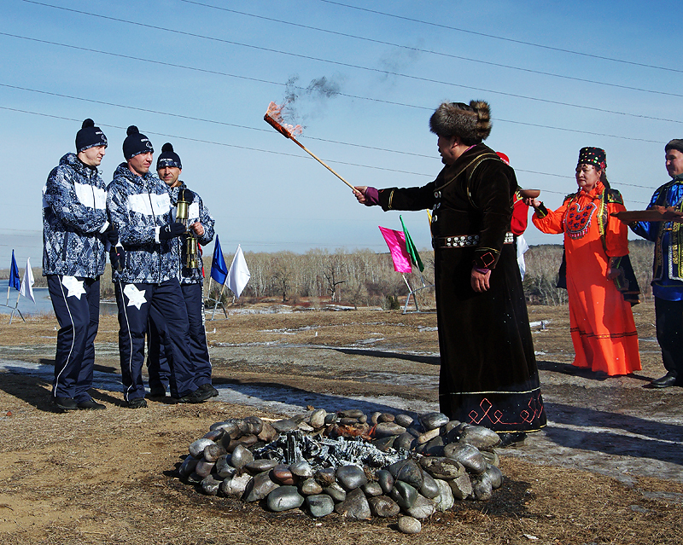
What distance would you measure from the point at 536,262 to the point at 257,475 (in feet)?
158

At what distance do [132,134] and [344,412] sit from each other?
3.32 m

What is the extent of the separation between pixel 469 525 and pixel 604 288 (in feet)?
16.8

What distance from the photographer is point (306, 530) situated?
9.87ft

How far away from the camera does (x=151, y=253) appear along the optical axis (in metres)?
6.04

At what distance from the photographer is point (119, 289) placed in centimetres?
600

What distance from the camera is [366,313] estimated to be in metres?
20.1

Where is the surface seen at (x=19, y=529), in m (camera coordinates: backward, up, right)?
(-3.01, -1.16, -1.45)

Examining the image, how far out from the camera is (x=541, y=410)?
448 centimetres

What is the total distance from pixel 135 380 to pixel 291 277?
1871 inches

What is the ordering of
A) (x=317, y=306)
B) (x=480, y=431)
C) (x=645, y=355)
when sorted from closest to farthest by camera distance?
1. (x=480, y=431)
2. (x=645, y=355)
3. (x=317, y=306)

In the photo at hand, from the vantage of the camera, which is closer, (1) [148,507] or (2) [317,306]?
(1) [148,507]

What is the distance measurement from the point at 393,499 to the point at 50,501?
1.75 meters

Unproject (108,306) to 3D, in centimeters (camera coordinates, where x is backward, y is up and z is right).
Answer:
(-4228, -216, -1474)

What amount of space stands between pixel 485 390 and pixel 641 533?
156cm

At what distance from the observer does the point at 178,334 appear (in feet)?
20.2

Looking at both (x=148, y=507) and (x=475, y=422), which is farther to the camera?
(x=475, y=422)

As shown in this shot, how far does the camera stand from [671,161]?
6844mm

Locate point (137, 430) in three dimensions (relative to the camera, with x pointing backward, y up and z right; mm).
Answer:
(-5023, -1189, -1532)

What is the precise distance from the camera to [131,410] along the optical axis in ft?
19.0

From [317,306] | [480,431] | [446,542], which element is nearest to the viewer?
[446,542]

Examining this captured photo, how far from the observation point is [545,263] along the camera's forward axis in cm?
4725
